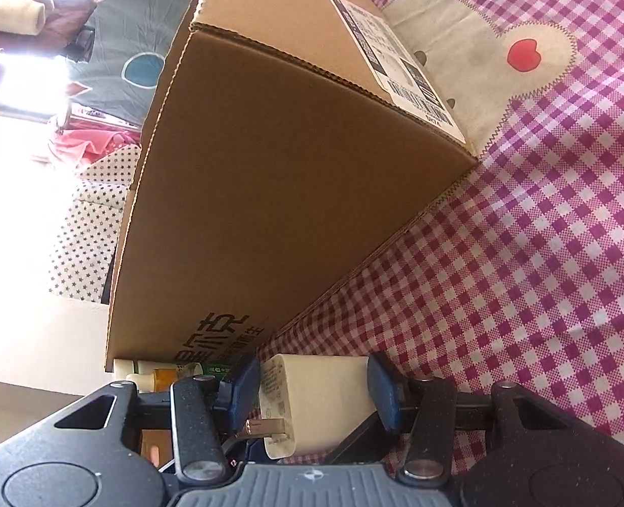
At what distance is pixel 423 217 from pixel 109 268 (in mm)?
1154

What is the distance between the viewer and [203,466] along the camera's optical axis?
0.06m

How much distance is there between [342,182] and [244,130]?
41mm

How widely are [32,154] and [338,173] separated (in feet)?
7.59

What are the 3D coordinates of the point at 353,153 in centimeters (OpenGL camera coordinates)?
(1.3, 3.2, -11.9)

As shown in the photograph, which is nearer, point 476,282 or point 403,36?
point 476,282

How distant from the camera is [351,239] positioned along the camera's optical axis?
0.532ft

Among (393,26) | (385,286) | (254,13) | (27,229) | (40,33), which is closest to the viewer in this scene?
(254,13)

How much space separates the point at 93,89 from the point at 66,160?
42.1cm

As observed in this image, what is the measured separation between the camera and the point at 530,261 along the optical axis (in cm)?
10.6

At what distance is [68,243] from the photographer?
3.419 feet

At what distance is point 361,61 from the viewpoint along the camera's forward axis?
116mm

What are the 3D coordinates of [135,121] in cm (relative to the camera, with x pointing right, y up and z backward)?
(-85.6, 65.1, -161.8)

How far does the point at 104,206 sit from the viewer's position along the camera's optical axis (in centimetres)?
115.5

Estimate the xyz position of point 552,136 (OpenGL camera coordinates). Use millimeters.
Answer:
(77, 39, -100)

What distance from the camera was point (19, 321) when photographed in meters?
0.79

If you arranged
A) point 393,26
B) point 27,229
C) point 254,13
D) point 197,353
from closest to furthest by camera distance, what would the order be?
point 254,13 → point 393,26 → point 197,353 → point 27,229

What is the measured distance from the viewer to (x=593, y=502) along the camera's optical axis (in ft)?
0.12

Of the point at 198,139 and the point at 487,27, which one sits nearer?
the point at 198,139

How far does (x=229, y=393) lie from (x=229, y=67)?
8.9cm

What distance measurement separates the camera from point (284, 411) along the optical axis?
0.12 meters

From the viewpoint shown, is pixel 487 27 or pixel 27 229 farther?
pixel 27 229

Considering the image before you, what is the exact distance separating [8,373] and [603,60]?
1.14 m
